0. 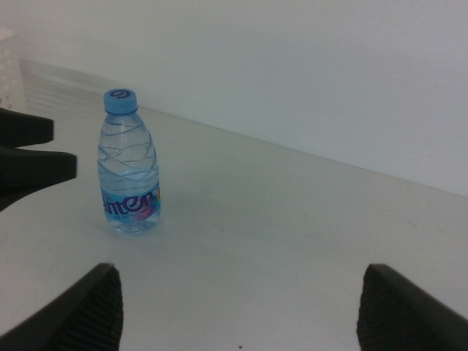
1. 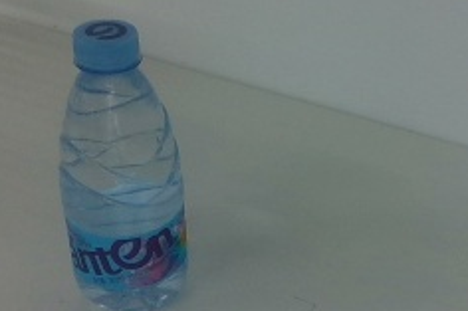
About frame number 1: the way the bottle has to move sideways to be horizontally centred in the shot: right.
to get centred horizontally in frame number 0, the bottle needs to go right.
